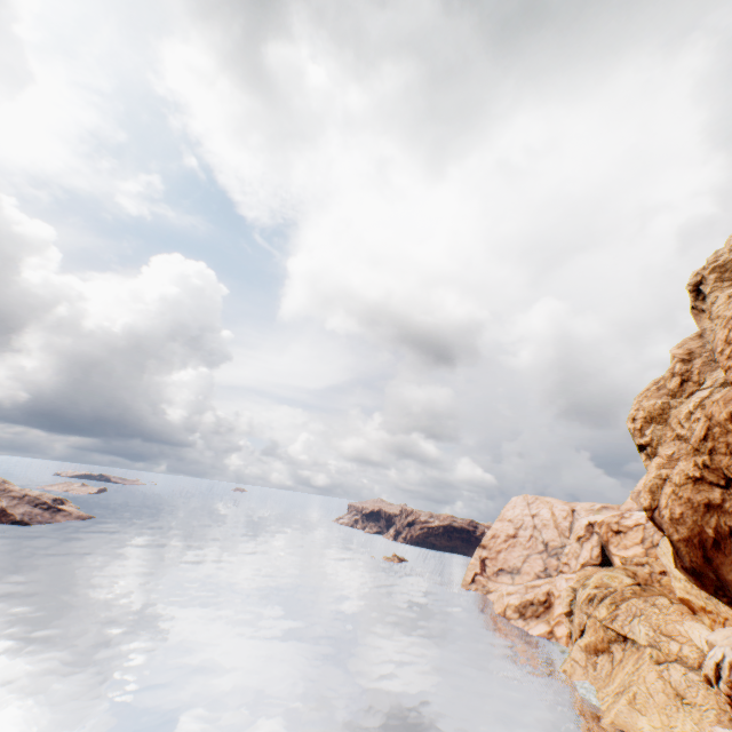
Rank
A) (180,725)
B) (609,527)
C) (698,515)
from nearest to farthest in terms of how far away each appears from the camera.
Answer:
(698,515)
(180,725)
(609,527)

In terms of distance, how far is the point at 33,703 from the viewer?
3488 cm

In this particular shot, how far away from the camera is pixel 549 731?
42.3 meters

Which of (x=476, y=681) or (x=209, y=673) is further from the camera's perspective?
(x=476, y=681)

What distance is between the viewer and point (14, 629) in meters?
47.4

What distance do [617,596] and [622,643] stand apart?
7.08 m

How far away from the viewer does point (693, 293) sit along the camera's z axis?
2298 cm

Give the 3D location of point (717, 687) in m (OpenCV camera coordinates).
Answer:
(41.71, 38.18, 43.41)

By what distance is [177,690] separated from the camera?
4003 cm

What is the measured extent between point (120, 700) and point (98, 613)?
24.3 m

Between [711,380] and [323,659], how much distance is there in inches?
2284

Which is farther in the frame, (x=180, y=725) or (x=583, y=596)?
(x=583, y=596)

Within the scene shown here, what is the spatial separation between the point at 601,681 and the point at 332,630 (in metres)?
40.9

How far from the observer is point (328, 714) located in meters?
39.7

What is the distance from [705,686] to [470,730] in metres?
30.8

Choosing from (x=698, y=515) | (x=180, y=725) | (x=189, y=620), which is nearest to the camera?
(x=698, y=515)

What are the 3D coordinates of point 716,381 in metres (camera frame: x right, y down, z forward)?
(14.20, 0.63, 14.82)

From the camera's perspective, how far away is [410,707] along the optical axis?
141 feet

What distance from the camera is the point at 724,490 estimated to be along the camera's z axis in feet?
39.8

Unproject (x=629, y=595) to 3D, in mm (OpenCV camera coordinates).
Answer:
(43421, 37770, 60281)

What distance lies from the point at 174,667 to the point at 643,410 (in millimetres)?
56715

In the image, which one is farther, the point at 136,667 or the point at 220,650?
the point at 220,650

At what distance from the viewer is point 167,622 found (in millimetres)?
55625
